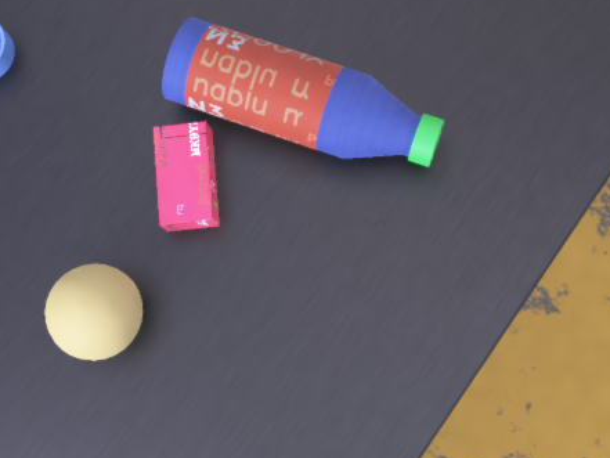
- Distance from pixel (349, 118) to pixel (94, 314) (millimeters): 185
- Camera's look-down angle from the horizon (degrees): 80
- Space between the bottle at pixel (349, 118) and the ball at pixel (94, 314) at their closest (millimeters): 109
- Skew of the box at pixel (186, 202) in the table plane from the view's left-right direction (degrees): 85
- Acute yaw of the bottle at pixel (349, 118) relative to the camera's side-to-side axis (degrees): 20
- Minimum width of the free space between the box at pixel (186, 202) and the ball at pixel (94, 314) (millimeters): 35
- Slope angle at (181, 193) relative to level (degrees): 0
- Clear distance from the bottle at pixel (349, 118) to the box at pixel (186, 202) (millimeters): 5
